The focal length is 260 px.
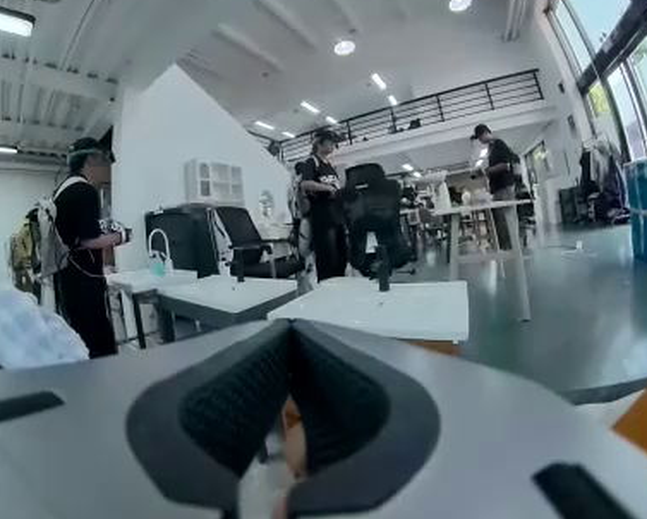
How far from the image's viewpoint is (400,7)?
4.025m

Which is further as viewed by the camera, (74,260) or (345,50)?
(345,50)

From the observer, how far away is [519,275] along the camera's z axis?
4.891ft

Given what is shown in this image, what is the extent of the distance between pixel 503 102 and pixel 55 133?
9116 millimetres

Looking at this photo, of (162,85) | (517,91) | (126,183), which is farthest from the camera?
(517,91)

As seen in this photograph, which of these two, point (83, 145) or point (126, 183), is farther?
point (126, 183)

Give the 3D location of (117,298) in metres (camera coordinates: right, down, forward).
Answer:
(-2.039, 0.496, 2.208)

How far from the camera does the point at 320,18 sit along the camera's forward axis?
4277mm

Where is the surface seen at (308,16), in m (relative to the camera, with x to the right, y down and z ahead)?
(-0.207, -5.343, 4.181)

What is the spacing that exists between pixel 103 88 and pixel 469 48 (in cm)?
744.1

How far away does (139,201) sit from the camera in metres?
2.271

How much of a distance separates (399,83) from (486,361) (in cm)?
674.6

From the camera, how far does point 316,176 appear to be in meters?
2.248

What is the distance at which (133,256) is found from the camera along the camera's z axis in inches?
88.73

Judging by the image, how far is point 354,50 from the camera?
5261 millimetres

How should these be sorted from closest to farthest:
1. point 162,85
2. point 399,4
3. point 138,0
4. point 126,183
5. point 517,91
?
point 138,0 < point 126,183 < point 162,85 < point 399,4 < point 517,91

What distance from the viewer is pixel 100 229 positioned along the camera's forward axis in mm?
1160

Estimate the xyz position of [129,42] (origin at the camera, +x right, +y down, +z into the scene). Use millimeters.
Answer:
(-1796, -1924, 1446)

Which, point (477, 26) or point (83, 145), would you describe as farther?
point (477, 26)

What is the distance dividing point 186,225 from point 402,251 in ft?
6.208

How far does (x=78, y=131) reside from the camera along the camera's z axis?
2.800m

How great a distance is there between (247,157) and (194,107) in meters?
1.446

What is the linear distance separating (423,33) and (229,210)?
644.3 cm
